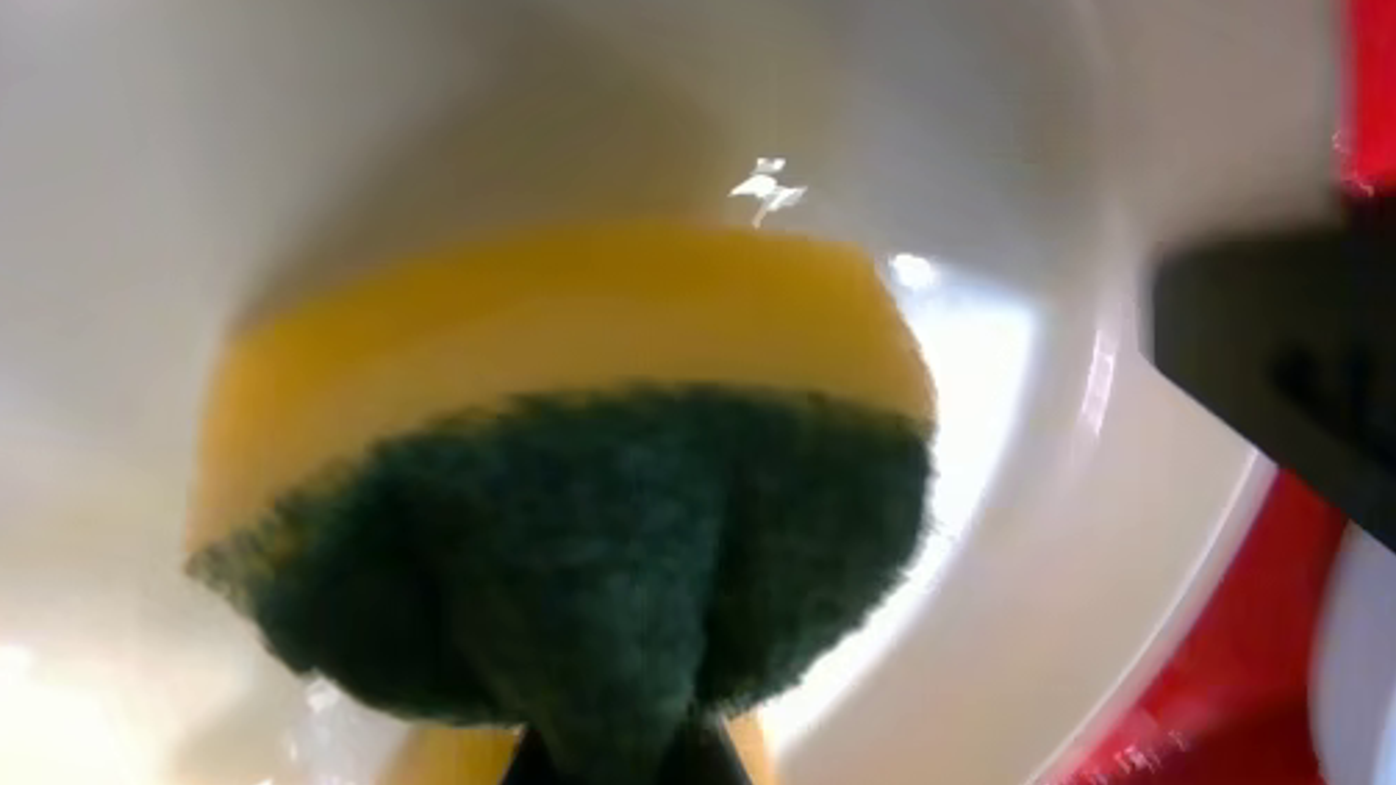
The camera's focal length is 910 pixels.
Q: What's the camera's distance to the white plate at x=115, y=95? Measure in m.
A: The white plate at x=115, y=95 sits about 0.067 m away.
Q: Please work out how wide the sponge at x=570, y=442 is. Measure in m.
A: 0.058 m
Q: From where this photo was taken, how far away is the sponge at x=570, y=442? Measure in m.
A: I'd estimate 0.066 m.
